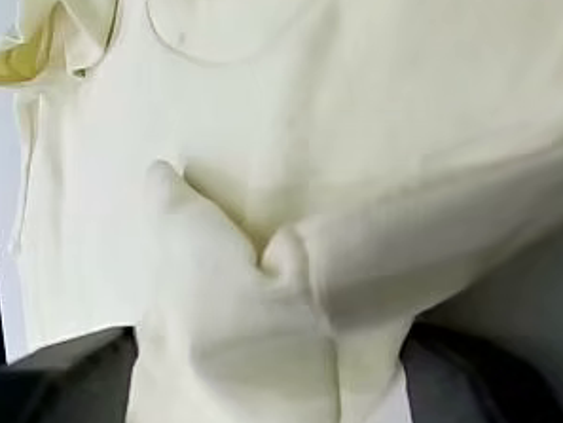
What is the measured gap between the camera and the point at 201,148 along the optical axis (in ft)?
0.48

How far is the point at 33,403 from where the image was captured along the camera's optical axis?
0.07m

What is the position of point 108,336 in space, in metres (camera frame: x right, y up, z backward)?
(-0.025, -0.018, -0.081)

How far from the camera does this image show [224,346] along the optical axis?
0.314 feet

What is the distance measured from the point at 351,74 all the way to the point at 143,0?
0.13 metres

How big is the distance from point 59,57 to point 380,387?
0.24 m

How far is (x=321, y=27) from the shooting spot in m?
0.11

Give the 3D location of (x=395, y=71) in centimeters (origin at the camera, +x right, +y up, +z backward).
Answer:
(1.7, 2.1, -9.2)

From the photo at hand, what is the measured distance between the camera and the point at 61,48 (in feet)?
0.92

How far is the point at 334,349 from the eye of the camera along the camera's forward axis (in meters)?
0.08

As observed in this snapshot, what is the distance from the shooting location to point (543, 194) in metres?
0.06

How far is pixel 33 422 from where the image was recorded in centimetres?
6.2

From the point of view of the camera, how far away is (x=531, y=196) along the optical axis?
64mm

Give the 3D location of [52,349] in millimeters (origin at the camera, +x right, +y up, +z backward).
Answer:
(-33, -20, -81)

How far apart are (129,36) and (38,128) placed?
0.478 feet
